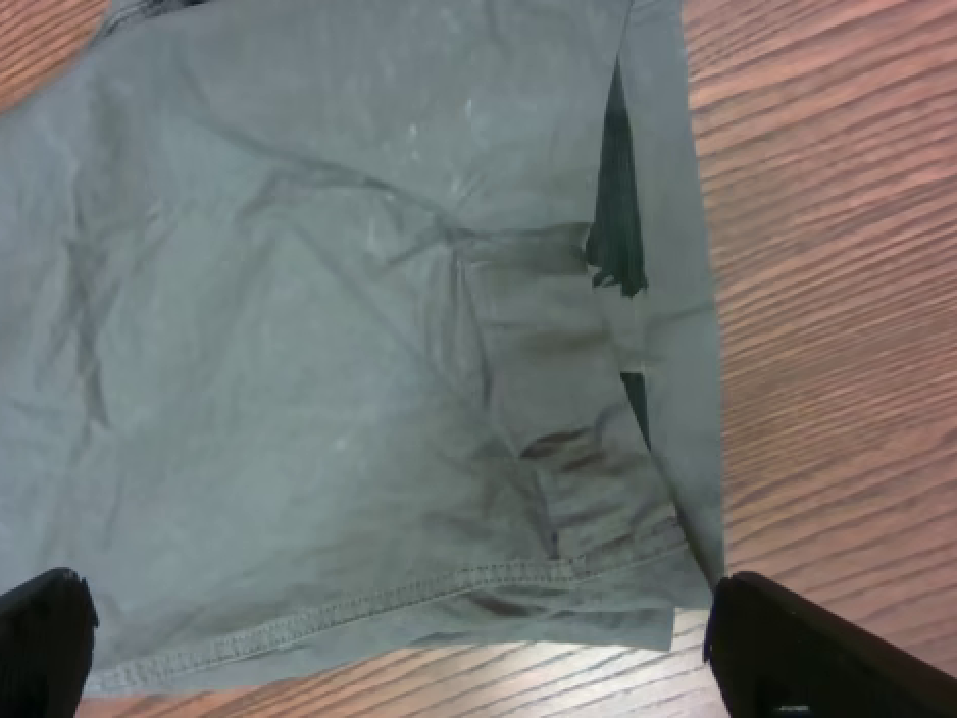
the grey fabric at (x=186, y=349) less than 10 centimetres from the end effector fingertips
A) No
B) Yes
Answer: A
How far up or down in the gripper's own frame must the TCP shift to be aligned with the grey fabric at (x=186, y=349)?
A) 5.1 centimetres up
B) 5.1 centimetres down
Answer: B
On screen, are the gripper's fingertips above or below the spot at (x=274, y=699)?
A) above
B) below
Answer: A
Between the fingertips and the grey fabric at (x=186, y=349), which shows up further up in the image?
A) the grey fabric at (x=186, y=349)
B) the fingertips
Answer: A
